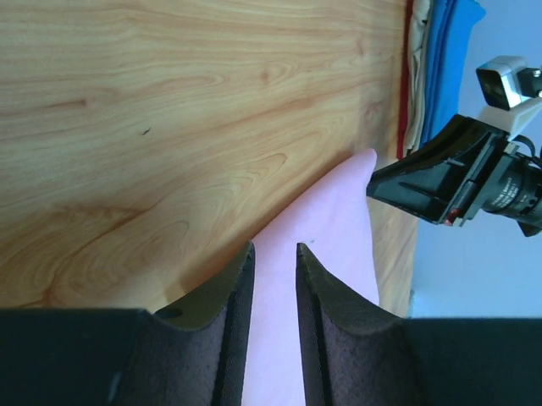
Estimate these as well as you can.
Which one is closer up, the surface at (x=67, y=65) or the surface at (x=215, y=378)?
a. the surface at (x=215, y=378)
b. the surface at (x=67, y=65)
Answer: a.
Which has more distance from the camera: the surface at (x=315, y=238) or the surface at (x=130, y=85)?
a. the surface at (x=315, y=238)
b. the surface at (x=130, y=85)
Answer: a.
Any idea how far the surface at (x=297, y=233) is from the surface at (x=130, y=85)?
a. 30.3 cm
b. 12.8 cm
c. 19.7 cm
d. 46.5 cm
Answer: b.
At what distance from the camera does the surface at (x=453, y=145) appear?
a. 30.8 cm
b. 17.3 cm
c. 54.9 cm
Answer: a.
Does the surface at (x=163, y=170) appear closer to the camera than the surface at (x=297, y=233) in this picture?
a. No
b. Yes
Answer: b.
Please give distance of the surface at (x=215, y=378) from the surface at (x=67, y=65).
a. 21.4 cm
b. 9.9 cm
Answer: b.
